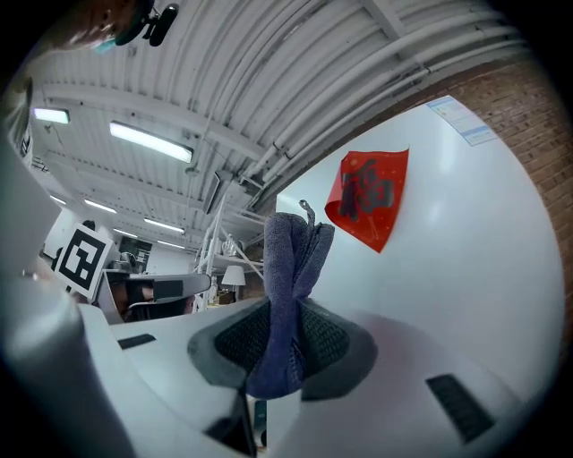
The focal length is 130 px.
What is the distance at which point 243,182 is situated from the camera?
5.873ft

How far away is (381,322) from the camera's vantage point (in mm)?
136

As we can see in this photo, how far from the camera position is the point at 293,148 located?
4.031 ft

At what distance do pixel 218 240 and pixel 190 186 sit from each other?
5.445ft

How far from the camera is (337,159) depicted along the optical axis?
0.265m

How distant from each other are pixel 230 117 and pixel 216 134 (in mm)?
274

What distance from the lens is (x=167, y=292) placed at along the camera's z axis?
12.0cm

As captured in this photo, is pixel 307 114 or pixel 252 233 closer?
pixel 307 114

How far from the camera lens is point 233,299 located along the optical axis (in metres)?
1.090

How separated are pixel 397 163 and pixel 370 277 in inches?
6.75

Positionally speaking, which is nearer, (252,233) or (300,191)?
(300,191)

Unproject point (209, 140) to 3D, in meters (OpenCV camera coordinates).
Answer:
(-0.991, -1.207, 1.452)

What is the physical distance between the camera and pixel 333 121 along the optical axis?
0.935 metres

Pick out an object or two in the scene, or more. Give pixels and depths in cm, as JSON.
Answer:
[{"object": "folded blue cloth", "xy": [291, 259], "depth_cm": 10.7}]

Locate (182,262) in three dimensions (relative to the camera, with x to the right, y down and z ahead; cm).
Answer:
(-413.1, 120.2, 461.7)

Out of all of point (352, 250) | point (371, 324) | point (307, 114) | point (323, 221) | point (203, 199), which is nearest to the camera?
point (371, 324)

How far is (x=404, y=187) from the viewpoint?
0.490 feet

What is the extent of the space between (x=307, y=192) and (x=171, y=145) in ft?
5.624
